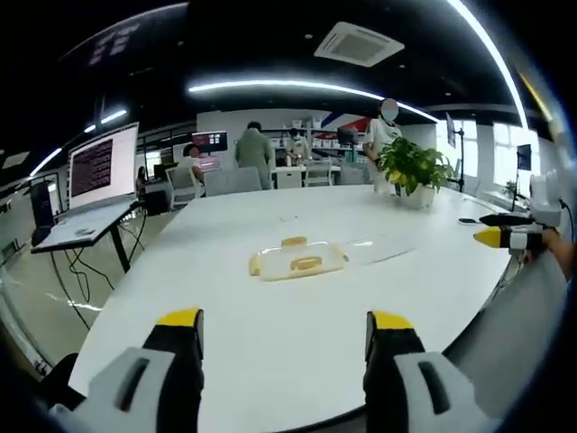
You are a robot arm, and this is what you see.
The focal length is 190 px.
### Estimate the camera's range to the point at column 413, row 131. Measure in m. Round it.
approximately 4.9 meters

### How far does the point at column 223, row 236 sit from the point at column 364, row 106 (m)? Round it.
approximately 6.6 meters

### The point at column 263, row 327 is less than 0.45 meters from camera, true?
yep

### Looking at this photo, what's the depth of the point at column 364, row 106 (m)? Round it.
approximately 5.0 meters

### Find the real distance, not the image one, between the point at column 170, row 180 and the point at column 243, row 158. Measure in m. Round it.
approximately 1.1 meters

